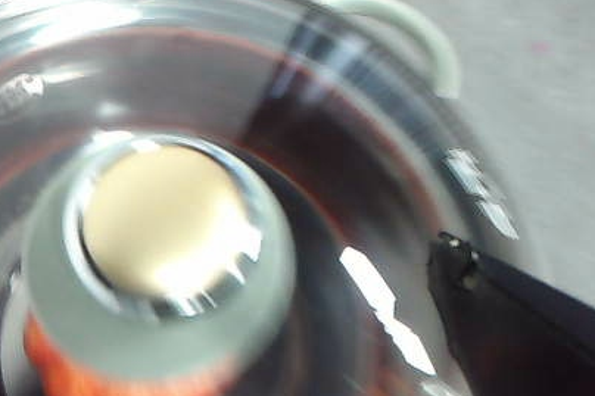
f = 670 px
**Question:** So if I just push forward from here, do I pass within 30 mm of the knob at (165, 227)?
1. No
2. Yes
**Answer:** 2

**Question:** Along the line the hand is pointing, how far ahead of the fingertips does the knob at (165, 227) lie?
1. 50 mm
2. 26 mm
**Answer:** 2

